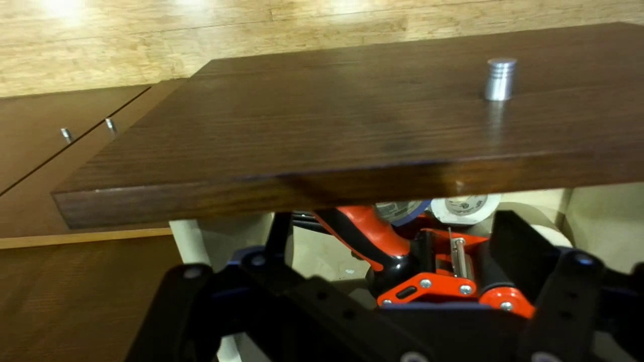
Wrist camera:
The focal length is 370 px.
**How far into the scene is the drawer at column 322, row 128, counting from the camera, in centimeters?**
Along the camera's viewing axis, the drawer at column 322, row 128 is 15.6 centimeters out.

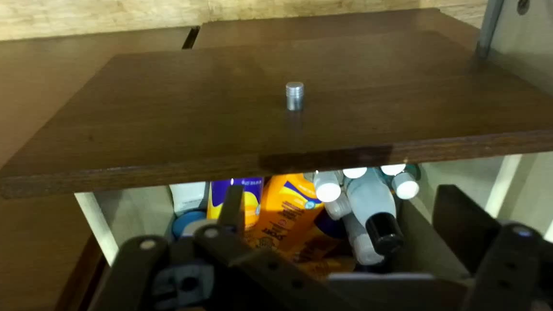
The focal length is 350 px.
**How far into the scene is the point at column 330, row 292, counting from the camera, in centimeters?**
Along the camera's viewing axis, the point at column 330, row 292 is 7.9 centimeters out.

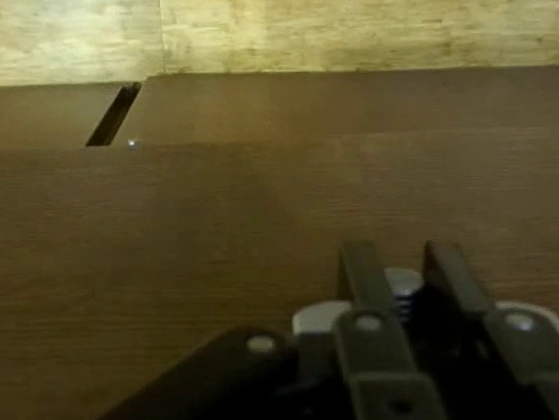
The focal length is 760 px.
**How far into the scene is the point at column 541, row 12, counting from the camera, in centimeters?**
Along the camera's viewing axis, the point at column 541, row 12 is 107.7 centimeters out.

